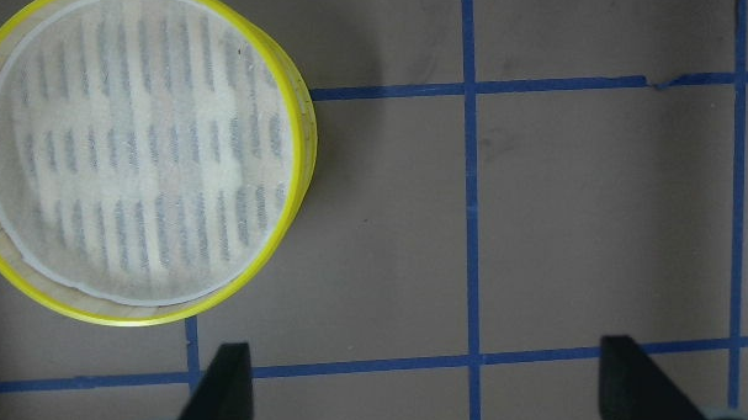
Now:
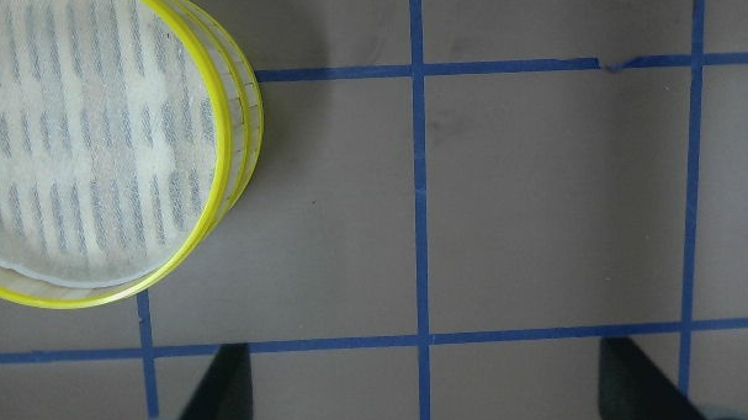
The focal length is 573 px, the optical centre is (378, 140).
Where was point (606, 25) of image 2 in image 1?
[653, 44]
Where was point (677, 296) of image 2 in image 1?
[725, 312]
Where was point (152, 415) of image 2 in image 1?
out of view
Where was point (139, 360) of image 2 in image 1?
[185, 384]
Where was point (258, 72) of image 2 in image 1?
[313, 90]
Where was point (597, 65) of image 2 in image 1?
[644, 83]
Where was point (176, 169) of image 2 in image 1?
[243, 184]
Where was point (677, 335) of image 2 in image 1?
[725, 352]
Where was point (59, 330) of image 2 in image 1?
[104, 354]
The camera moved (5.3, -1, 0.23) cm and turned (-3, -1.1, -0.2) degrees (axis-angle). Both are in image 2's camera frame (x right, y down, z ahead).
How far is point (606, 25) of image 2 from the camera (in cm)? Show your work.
Match in image 1: (653, 44)
Lens distortion: small
With the camera's turn undone = (653, 44) rotated by (3, 1.1, 0.2) degrees = (670, 13)
Disparity in x = 670 - 606 = 64 px
Pixels from centre = 670 - 378 = 292 px
Depth = (focal length * move right - pixels from centre * move ahead) / disparity = (573 * 5.3 - 292 * 0.23) / 64 = (3036.9 - 67.16) / 64 = 2969.74 / 64 = 46.4 cm
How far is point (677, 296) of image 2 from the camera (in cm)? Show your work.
Match in image 1: (725, 312)
Lens distortion: small
With the camera's turn undone = (725, 312) rotated by (3, 1.1, 0.2) degrees = (735, 283)
Disparity in x = 735 - 677 = 58 px
Pixels from centre = 735 - 378 = 357 px
Depth = (focal length * move right - pixels from centre * move ahead) / disparity = (573 * 5.3 - 357 * 0.23) / 58 = (3036.9 - 82.11) / 58 = 2954.79 / 58 = 50.9 cm
